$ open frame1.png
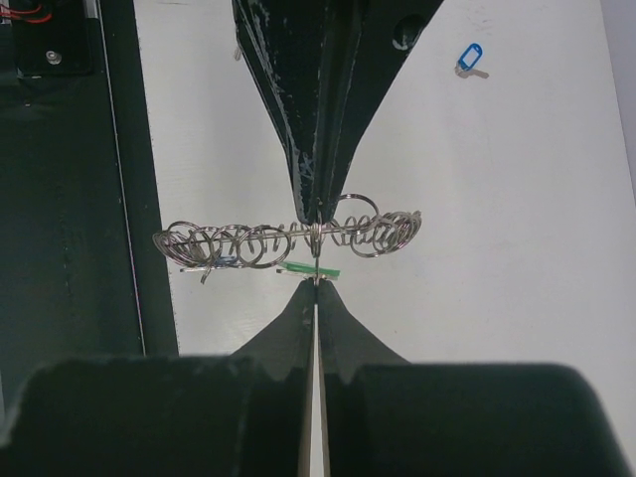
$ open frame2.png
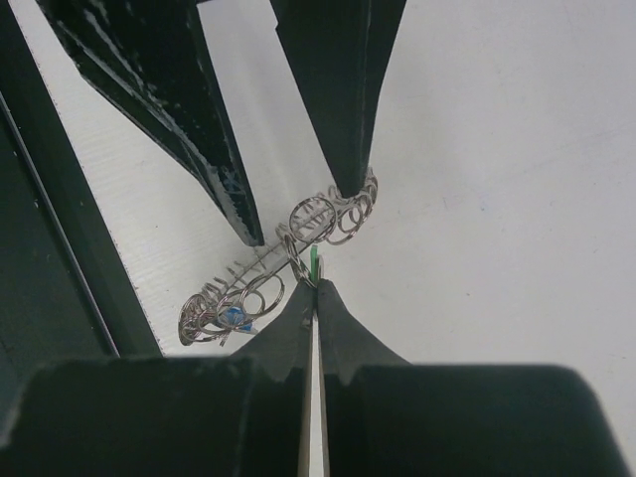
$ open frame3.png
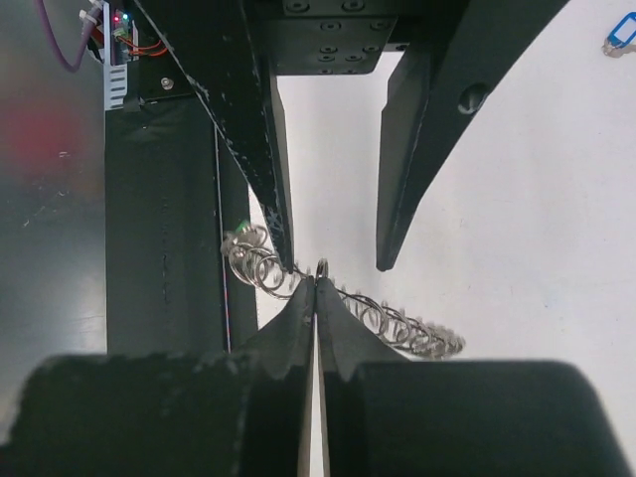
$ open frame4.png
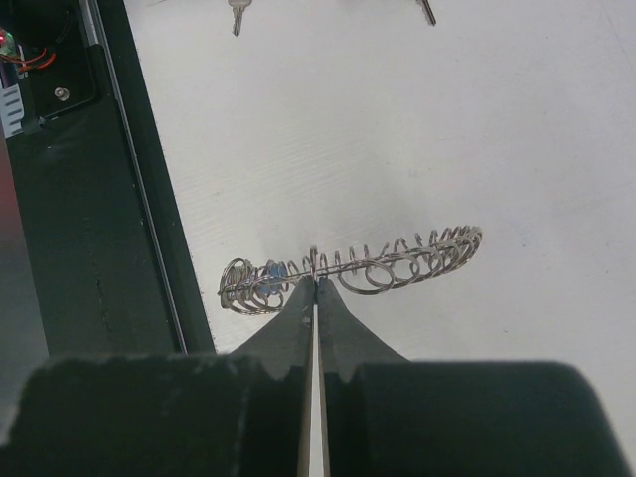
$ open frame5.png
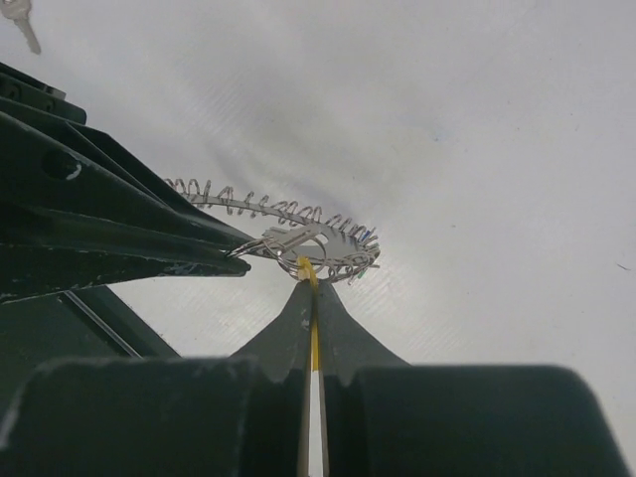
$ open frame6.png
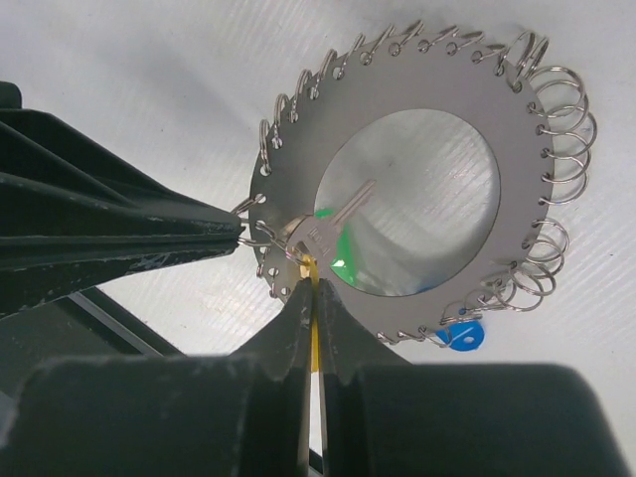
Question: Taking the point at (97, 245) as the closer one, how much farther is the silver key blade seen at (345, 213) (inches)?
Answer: 3.5

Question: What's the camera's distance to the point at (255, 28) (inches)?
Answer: 7.5

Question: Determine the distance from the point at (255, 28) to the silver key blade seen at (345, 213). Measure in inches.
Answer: 4.0

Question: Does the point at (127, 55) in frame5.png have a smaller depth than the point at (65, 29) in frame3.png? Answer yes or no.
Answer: Yes.

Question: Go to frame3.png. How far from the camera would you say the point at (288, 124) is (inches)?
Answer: 17.4

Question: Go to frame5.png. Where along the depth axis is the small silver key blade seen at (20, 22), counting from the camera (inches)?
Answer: 12.9

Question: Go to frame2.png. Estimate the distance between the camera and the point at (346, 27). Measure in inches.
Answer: 4.1

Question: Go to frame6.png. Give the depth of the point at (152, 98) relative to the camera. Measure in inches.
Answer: 8.4

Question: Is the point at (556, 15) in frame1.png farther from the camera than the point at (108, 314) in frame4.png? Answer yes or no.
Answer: Yes.

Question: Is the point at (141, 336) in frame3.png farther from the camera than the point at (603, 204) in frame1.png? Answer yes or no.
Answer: No.

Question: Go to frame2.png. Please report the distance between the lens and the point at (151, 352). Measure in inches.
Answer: 12.2

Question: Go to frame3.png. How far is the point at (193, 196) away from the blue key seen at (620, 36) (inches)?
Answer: 19.9

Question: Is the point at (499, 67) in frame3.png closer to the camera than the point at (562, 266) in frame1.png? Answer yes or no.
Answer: Yes.

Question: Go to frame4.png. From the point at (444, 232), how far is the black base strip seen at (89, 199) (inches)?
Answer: 14.0

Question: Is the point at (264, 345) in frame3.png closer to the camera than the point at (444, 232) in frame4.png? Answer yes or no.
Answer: Yes.

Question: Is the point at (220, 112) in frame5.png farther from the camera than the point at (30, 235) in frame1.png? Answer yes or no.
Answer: No.

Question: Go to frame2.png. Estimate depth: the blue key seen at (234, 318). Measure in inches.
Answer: 12.4

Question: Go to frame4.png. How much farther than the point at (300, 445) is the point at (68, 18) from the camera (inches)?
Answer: 13.6

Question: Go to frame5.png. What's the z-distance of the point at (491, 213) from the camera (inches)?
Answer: 14.2

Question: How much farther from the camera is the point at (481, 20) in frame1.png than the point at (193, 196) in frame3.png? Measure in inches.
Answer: 4.8

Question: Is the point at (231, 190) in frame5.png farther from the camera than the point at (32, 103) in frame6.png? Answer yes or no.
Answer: Yes.

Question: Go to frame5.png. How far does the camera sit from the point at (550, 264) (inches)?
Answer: 14.6

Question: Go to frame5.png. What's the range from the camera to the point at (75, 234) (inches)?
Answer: 4.0

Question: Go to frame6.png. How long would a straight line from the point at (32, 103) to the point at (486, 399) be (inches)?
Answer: 11.2

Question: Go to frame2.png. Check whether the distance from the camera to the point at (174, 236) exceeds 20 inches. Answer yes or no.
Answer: No.

